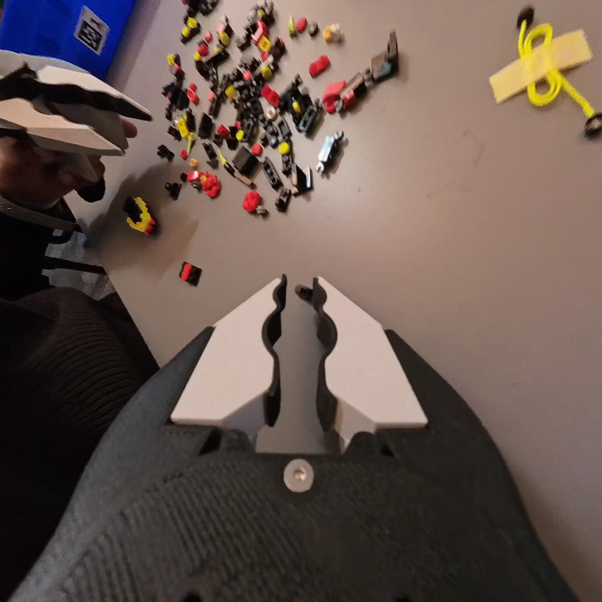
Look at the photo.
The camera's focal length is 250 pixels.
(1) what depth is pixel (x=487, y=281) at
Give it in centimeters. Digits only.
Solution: 12.3
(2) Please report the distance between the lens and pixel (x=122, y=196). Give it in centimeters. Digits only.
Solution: 32.5
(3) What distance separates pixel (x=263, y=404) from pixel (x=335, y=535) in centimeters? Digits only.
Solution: 3.3
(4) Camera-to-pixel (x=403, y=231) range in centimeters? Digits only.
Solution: 14.6
